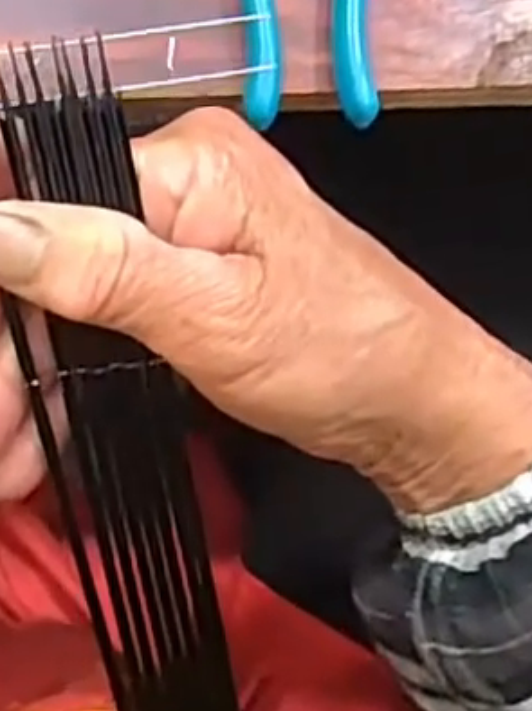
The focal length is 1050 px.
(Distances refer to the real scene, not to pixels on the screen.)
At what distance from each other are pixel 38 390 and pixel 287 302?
7.1 cm

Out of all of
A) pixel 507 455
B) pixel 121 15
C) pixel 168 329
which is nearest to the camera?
pixel 168 329

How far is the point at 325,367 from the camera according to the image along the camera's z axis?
0.229m

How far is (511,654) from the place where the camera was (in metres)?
0.259

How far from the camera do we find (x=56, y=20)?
0.946 feet

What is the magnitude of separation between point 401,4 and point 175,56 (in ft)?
0.223

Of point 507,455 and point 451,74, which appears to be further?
point 451,74

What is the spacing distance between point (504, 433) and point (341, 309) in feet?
0.179

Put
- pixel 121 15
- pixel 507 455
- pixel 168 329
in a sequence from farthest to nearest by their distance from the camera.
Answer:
pixel 121 15 > pixel 507 455 > pixel 168 329

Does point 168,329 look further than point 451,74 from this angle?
No

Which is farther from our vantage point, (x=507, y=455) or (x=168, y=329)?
(x=507, y=455)

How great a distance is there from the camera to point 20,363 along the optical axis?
9.78 inches

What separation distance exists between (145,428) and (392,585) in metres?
0.076

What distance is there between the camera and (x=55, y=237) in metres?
0.224

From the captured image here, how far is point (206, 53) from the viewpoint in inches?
11.41

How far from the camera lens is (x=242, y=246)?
0.754 ft

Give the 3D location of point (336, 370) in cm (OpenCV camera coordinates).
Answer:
(1.5, 0.3, 23.0)

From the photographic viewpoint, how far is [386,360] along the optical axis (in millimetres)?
235

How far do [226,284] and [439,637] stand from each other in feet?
0.359

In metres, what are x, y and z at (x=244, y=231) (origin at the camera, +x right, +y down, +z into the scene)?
(-0.005, -0.027, 0.229)

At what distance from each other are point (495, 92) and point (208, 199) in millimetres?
115

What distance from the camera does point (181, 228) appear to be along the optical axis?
23.4 cm

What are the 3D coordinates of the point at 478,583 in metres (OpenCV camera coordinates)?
(0.051, 0.054, 0.259)
